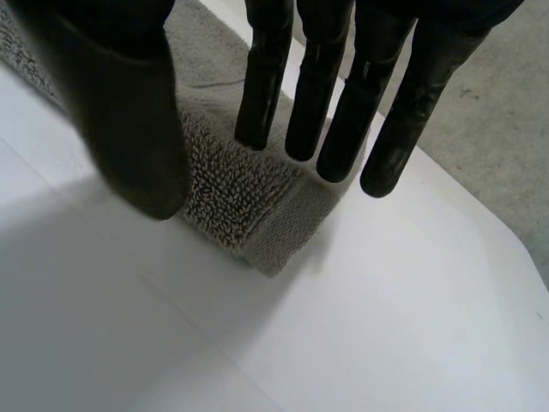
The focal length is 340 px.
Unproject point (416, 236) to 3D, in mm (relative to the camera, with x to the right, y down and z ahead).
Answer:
(114, 26, 266)

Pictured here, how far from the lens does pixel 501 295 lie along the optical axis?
30.6 cm

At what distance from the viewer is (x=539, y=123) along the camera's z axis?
19.45 inches

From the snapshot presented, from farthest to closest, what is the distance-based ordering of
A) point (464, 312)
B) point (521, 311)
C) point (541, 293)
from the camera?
point (541, 293) > point (521, 311) > point (464, 312)

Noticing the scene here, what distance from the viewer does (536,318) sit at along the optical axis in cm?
33.0

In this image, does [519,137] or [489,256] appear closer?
[489,256]

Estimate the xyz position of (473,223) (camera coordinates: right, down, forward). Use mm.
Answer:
(254, 26, 421)

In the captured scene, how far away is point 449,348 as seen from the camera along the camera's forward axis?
20.0 cm

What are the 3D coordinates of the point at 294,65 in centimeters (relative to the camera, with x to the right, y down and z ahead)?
(3.1, -18.3, 44.9)

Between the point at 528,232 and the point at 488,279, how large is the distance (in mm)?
330

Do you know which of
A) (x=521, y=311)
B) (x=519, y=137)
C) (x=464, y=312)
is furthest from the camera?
(x=519, y=137)

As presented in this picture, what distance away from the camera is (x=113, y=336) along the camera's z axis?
0.102 metres

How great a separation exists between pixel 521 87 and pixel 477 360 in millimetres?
450

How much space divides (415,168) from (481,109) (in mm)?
192

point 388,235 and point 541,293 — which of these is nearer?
point 388,235

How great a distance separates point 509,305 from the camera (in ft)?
1.000

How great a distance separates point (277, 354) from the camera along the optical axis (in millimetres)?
130

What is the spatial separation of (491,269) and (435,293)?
0.511ft

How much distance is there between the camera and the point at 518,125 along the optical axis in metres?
0.505

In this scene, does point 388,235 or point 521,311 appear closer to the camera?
point 388,235

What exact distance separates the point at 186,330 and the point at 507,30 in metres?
0.582

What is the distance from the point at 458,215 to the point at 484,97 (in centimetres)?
22.7

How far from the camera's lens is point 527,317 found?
316 millimetres
